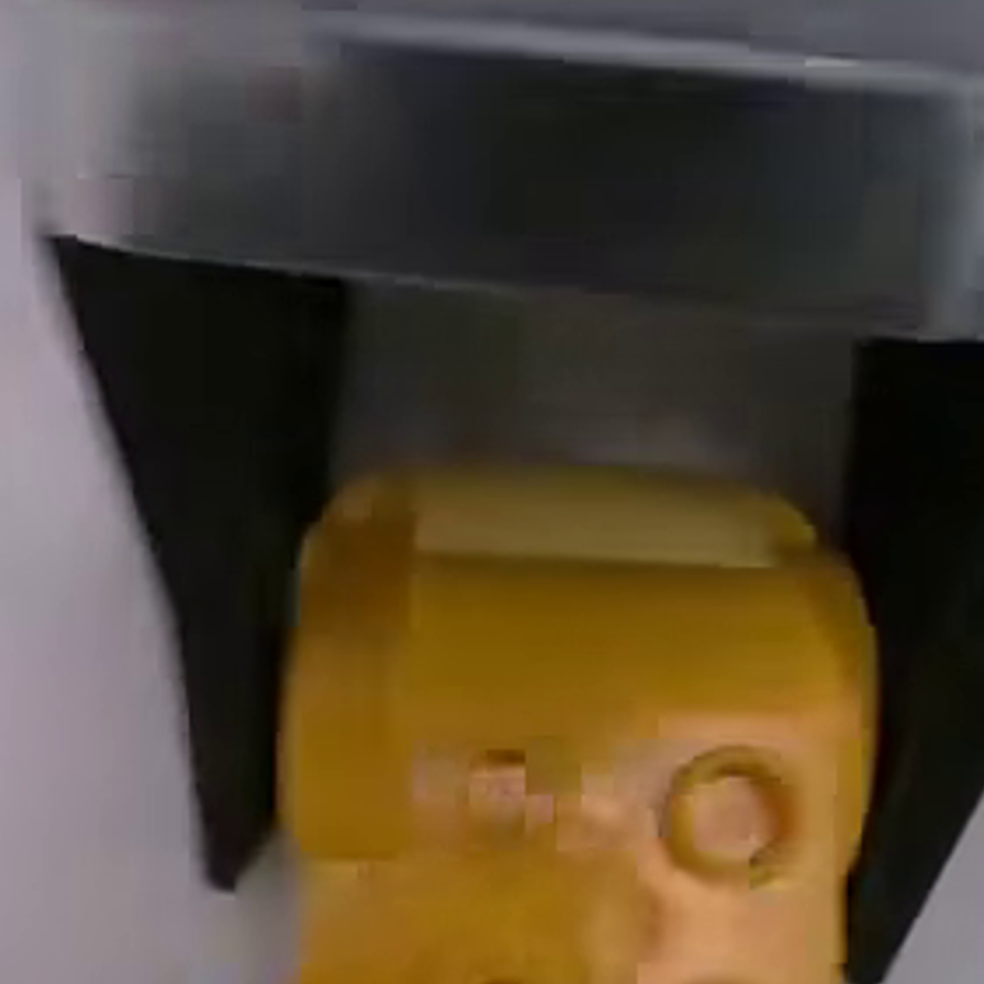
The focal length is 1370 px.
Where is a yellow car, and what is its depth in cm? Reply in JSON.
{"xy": [583, 957], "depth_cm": 12.0}
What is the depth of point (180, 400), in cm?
12.2
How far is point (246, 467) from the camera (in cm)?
12.6
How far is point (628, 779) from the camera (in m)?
0.123
